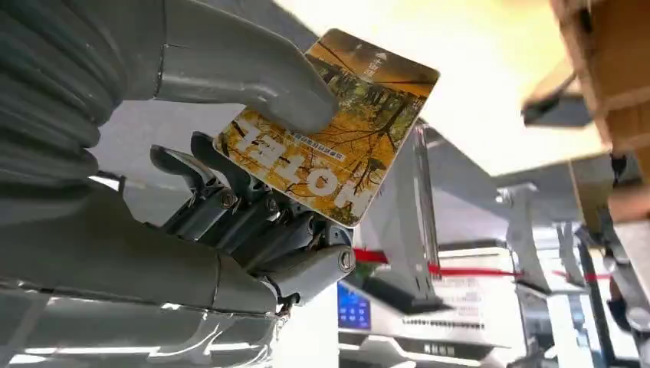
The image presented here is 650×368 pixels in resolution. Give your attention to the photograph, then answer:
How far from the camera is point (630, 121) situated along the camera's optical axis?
0.531 feet

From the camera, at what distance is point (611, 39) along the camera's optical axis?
6.04 inches

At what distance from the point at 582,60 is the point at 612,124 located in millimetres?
42

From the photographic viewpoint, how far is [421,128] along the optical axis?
2.11 meters

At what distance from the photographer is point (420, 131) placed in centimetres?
212.7

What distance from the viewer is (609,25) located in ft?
0.51

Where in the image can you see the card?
(329, 126)

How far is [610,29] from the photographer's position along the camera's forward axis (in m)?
0.15

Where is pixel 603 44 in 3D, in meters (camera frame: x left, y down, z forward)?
(-0.131, -0.067, 0.155)

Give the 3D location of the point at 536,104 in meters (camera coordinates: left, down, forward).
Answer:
(-0.239, -0.093, 0.373)

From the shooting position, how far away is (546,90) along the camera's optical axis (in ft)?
1.17

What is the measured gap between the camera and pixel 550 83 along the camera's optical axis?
13.55 inches
